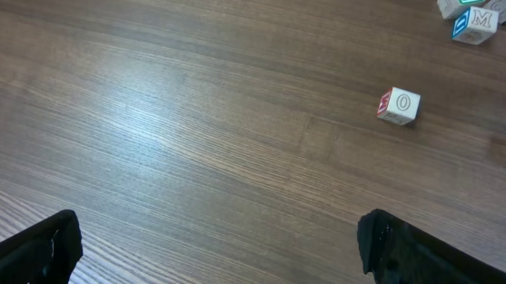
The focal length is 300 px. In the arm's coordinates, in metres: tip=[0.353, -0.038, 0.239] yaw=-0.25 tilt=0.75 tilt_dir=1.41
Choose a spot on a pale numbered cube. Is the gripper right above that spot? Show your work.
Pale numbered cube: pixel (475, 24)
Going straight down, the gripper lands at: (239, 215)
Error right in the picture ≈ 0.277 m
Error up in the picture ≈ 0.216 m
Picture right, in the arm's axes = (cos(yaw), sin(yaw)) = (cos(-0.25), sin(-0.25)) = (0.969, -0.247)
Picture up, in the arm's axes = (-sin(yaw), cos(yaw)) = (0.247, 0.969)
Move = error right × picture right + error up × picture up = 0.277 × (0.969, -0.247) + 0.216 × (0.247, 0.969) = (0.322, 0.141) m
New position = tip + move = (0.353, -0.038) + (0.322, 0.141) = (0.675, 0.103) m
Length of the move = √(0.322² + 0.141²) = 0.352 m
Lined up (within 0.02 m)? 0.352 ≥ 0.02, so no
